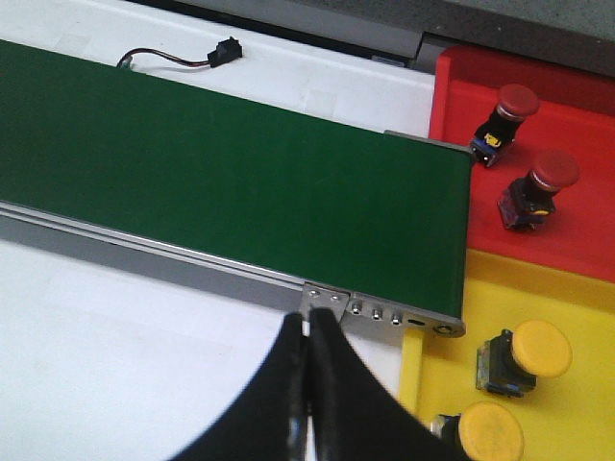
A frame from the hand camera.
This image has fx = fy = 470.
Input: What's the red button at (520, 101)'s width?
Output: ~0.04 m
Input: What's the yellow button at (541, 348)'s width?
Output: ~0.04 m
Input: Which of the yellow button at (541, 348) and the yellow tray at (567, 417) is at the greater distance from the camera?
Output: The yellow tray
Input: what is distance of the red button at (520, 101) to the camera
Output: ~0.43 m
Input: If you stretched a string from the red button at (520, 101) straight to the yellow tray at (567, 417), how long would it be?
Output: ~0.26 m
